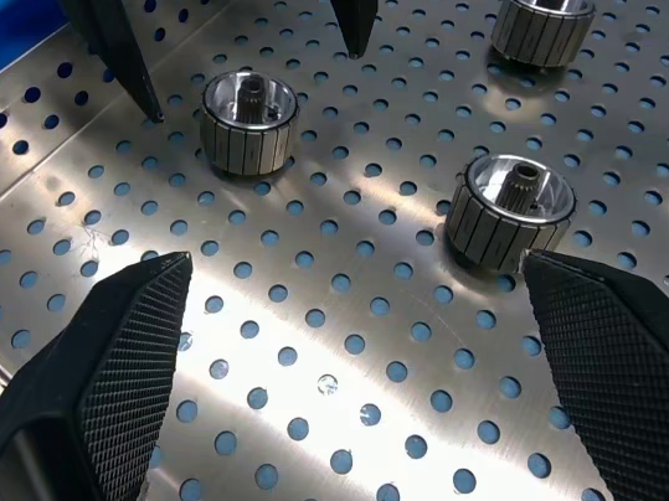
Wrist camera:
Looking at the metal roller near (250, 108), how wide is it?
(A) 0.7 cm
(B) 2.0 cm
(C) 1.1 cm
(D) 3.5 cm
(D)
